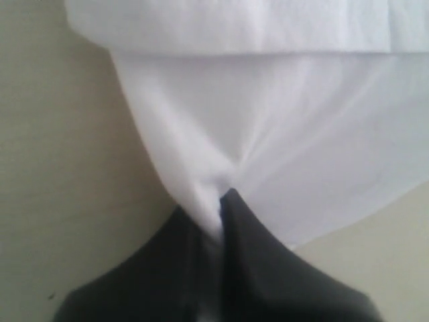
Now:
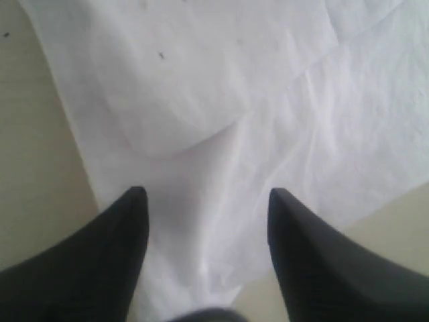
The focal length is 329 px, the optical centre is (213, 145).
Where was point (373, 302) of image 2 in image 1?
on the gripper
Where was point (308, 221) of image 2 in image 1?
on the gripper
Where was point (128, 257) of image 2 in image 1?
on the gripper
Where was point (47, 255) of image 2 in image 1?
on the gripper
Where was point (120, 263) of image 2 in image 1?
on the gripper
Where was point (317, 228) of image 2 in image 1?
on the gripper
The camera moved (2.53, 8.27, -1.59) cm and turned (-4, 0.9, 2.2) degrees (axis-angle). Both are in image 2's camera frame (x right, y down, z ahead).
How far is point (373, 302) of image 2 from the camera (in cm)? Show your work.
In image 1: it moves with the camera, so can't triangulate
Depth ≈ 5.2 cm
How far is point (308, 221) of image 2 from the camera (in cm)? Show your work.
In image 1: it moves with the camera, so can't triangulate
Depth ≈ 9.2 cm
